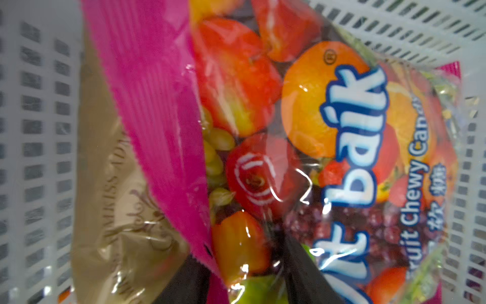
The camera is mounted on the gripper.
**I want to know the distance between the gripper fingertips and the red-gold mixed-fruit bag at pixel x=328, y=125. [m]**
about 0.073 m

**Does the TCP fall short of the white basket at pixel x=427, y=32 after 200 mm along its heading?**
nope

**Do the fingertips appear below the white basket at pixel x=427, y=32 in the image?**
yep

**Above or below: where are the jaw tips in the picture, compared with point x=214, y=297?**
above

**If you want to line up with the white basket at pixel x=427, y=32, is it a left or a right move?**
right

